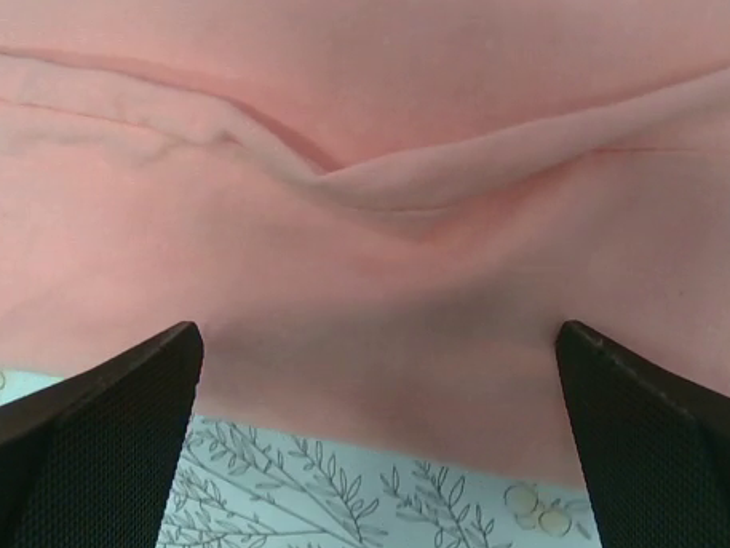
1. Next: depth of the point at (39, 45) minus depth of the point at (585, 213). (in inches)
1.3
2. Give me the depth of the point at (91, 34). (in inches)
6.7
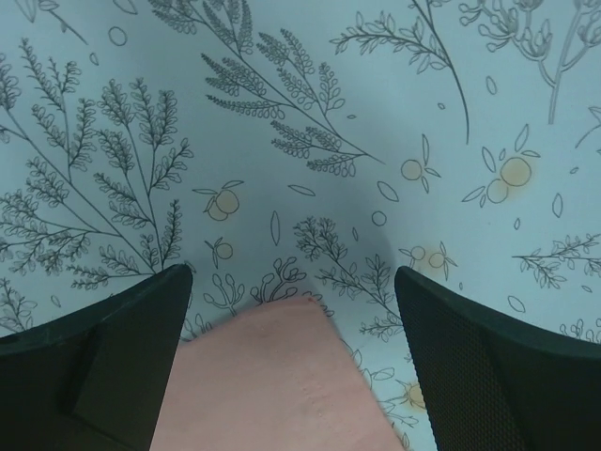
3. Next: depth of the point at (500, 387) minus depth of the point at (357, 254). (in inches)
-3.1
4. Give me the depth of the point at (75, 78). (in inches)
5.1
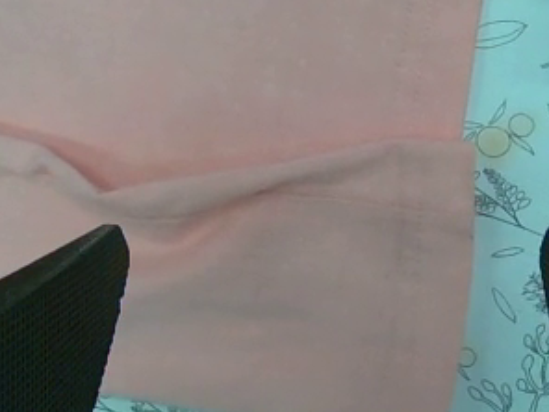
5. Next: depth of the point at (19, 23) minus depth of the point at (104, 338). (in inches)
5.0
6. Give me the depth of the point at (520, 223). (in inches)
9.6
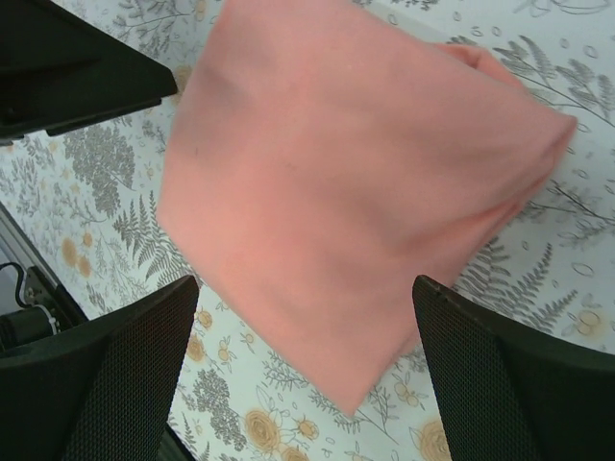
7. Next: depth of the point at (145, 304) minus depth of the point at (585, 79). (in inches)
-3.2
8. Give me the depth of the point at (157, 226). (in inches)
15.5
